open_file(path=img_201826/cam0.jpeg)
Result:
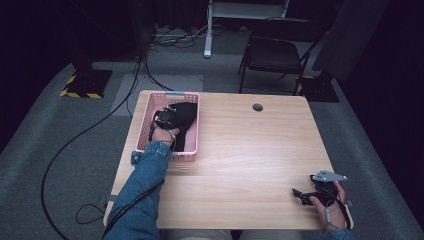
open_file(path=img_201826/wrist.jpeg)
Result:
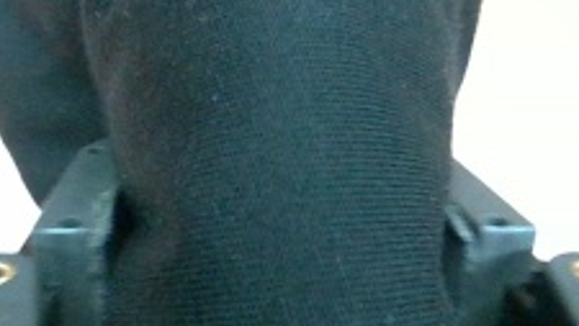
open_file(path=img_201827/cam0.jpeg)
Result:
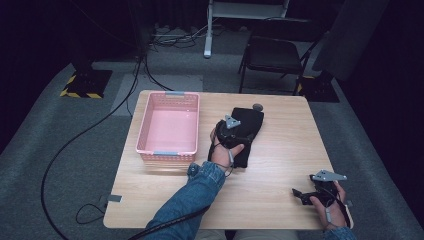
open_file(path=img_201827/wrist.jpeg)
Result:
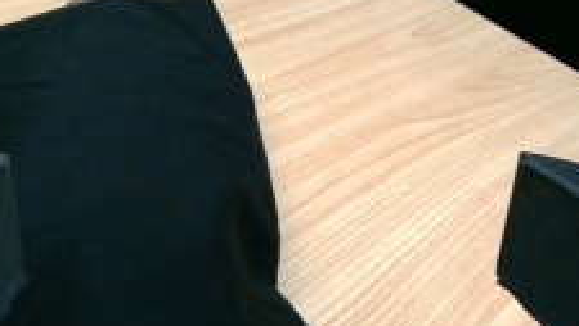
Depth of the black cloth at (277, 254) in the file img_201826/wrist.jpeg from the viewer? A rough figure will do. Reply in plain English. The camera is 69 mm from the black cloth at (277, 254) in the file img_201826/wrist.jpeg.
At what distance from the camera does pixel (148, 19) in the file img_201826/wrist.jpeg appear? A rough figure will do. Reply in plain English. Estimated at 79 mm.
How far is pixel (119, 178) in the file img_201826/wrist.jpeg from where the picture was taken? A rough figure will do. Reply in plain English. Depth: 85 mm.
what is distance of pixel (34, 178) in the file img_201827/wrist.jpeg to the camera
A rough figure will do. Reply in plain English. Roughly 147 mm from the viewpoint.
